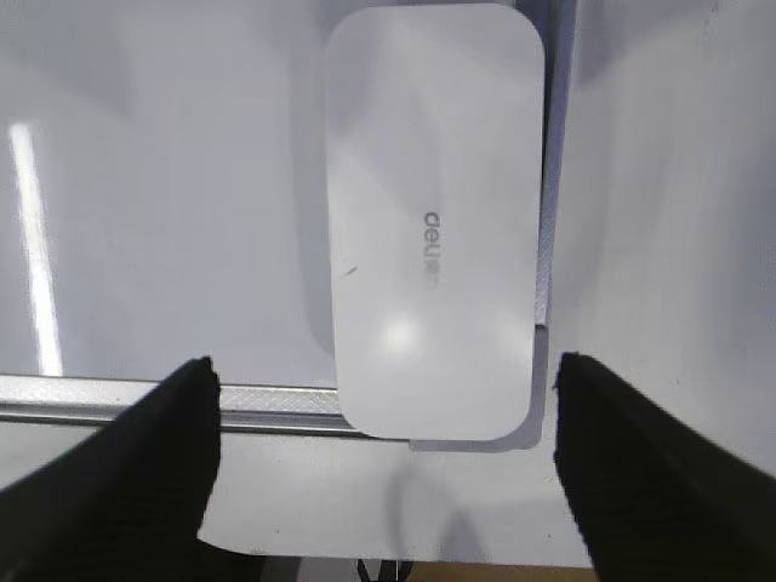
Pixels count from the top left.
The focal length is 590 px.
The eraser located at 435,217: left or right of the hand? right
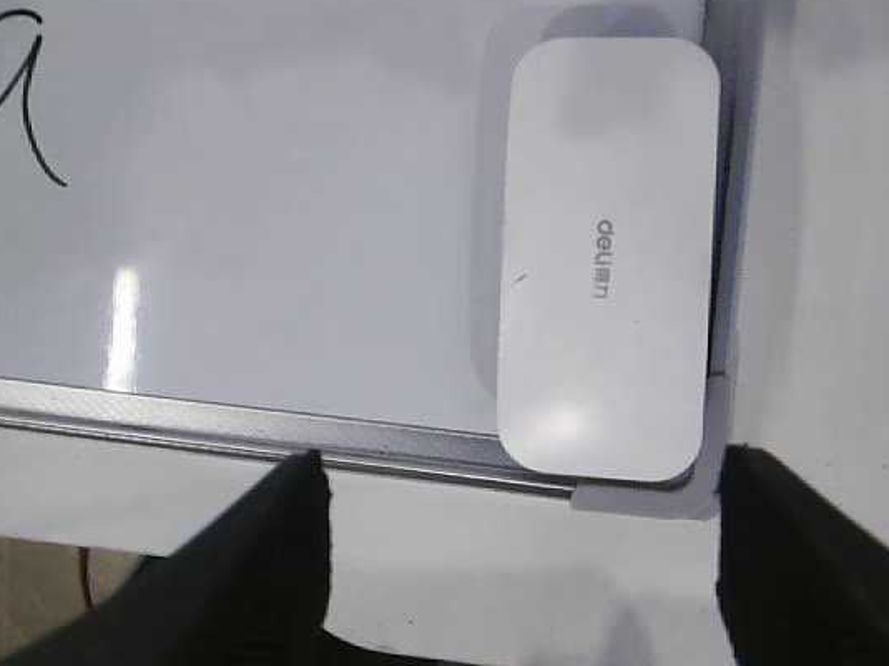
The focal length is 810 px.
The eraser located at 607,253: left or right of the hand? right
